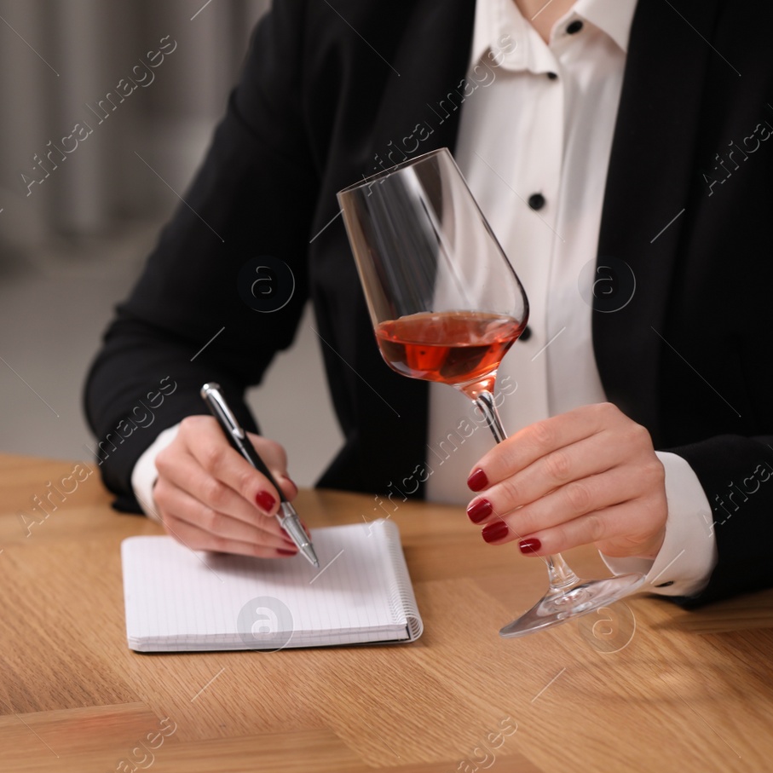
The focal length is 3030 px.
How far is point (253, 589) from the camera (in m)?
1.525
